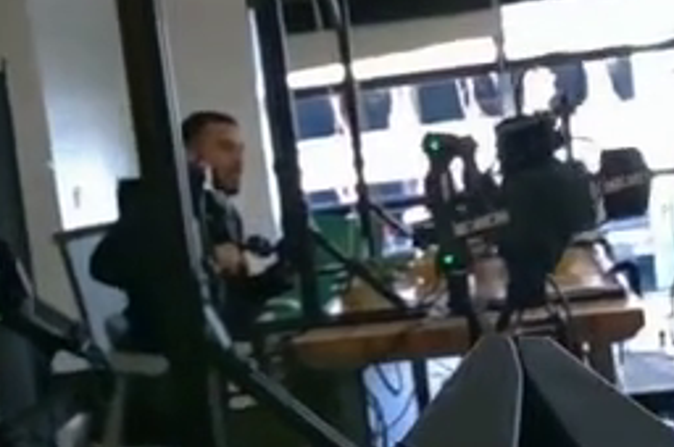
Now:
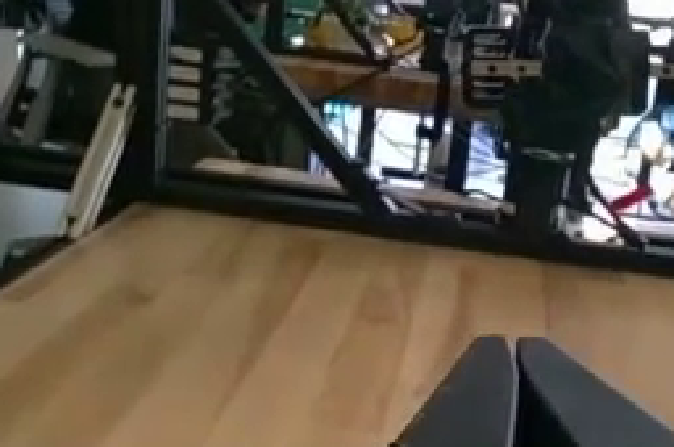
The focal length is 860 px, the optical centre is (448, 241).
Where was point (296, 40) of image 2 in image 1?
[333, 308]
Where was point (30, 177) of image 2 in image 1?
out of view
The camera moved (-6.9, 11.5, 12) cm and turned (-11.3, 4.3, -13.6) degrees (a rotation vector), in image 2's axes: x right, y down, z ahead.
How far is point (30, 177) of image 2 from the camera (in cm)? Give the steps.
Same point in image 1: out of view, so can't triangulate
Depth by eye ≈ 79.5 cm
